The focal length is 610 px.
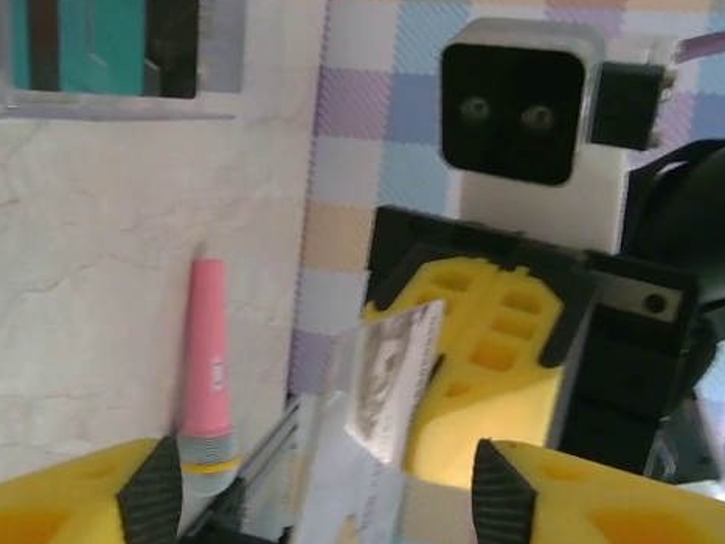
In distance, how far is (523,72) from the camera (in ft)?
0.549

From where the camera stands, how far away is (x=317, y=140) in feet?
2.609

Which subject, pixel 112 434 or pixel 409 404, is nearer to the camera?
pixel 409 404

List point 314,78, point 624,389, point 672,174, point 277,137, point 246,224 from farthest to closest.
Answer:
point 314,78
point 277,137
point 246,224
point 672,174
point 624,389

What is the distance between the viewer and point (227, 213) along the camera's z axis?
20.04 inches

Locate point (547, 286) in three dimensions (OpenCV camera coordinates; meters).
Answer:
(0.048, 0.004, 0.163)

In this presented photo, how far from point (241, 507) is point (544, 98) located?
0.574 metres

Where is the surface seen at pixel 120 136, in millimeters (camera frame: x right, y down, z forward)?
(-140, -78, 339)

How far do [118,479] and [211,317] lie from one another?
39.4 cm

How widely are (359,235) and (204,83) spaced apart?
497 millimetres

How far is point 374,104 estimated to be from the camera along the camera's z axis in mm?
777

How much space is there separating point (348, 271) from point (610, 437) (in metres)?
0.630

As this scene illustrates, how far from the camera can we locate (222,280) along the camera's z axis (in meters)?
0.465

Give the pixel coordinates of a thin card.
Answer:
[385, 362]

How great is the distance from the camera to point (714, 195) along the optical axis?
0.231m

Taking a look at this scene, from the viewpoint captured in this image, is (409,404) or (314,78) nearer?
(409,404)

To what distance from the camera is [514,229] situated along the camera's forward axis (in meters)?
0.205

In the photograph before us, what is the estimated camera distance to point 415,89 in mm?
766
